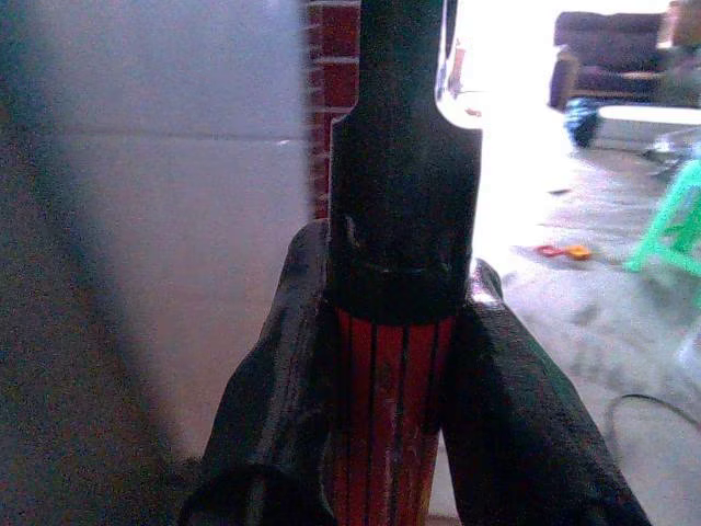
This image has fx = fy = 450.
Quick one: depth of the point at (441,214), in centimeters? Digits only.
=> 6.3
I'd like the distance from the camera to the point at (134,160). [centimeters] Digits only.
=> 51.5
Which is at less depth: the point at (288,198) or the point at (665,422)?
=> point at (288,198)
